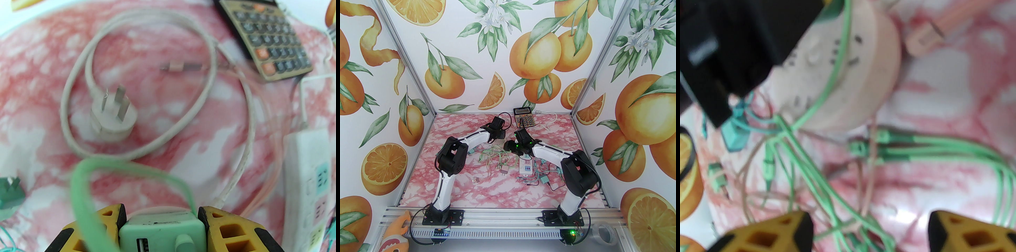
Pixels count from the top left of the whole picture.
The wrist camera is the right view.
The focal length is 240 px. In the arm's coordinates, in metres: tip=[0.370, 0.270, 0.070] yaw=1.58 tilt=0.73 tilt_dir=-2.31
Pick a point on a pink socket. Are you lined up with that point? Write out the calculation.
Pink socket: pixel (870, 57)
Going straight down, the gripper lands at: (930, 183)
Gap right in the image: about -0.020 m
Gap up in the image: about 0.078 m
Image right, in the arm's axes = (cos(yaw), sin(yaw)) = (cos(1.58), sin(1.58)) = (-0.009, 1.000)
Image up, in the arm's axes = (-sin(yaw), cos(yaw)) = (-1.000, -0.009)
Move = gap right * image right + gap up * image up = -0.020 * (-0.009, 1.000) + 0.078 * (-1.000, -0.009) = (-0.078, -0.021) m
New position = tip + move = (0.370, 0.270) + (-0.078, -0.021) = (0.292, 0.249) m
Length of the move = sqrt((-0.078)^2 + (-0.021)^2) = 0.081 m
Lined up (within 0.02 m)? 0.081 >= 0.02, so no
